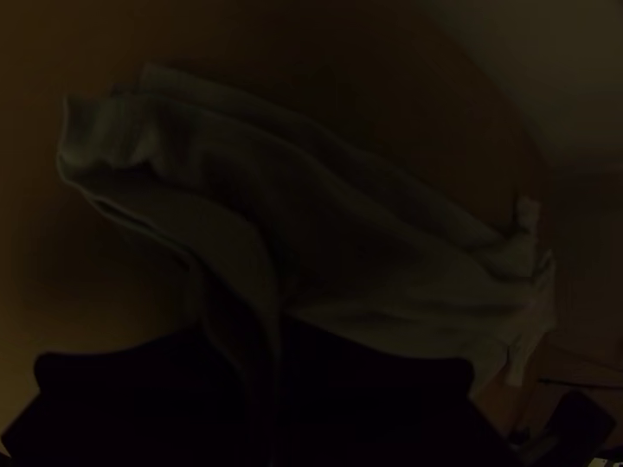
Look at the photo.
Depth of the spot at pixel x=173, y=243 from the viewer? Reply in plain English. Judging by eye, the spot at pixel x=173, y=243 is 3.0 inches from the camera.
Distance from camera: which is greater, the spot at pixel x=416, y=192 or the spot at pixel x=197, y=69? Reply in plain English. Of the two, the spot at pixel x=416, y=192 and the spot at pixel x=197, y=69, the farther is the spot at pixel x=416, y=192.
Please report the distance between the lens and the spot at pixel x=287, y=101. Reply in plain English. The spot at pixel x=287, y=101 lies at roughly 4.9 inches from the camera.
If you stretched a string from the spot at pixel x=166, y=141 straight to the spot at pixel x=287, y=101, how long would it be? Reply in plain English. The spot at pixel x=166, y=141 and the spot at pixel x=287, y=101 are 2.5 inches apart.
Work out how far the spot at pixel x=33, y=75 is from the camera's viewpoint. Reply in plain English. In this image, the depth of the spot at pixel x=33, y=75 is roughly 2.5 inches.
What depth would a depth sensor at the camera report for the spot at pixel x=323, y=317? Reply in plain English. The z-distance from the camera to the spot at pixel x=323, y=317 is 4.4 inches.
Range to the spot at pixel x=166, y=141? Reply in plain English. Measured from the camera, the spot at pixel x=166, y=141 is 3.1 inches away.
